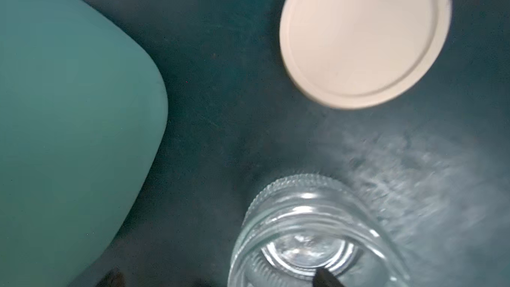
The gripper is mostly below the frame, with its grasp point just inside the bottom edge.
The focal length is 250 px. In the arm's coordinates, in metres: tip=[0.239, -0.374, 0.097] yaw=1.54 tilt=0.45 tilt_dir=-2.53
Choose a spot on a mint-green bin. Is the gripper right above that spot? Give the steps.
Mint-green bin: at (48, 166)
Where the gripper would land: (249, 211)
Gap right in the picture ≈ -0.058 m
Gap up in the picture ≈ 0.043 m
Picture right, in the arm's axes = (cos(yaw), sin(yaw)) = (cos(1.54), sin(1.54)) = (0.031, 1.000)
Picture up, in the arm's axes = (-sin(yaw), cos(yaw)) = (-1.000, 0.031)
Move = gap right · picture right + gap up · picture up = -0.058 · (0.031, 1.000) + 0.043 · (-1.000, 0.031) = (-0.045, -0.057) m
Target = tip + move = (0.239, -0.374) + (-0.045, -0.057) = (0.194, -0.431) m
Length of the move = √((-0.045)² + (-0.057)²) = 0.073 m
Lined up (within 0.02 m)? 0.073 ≥ 0.02, so no
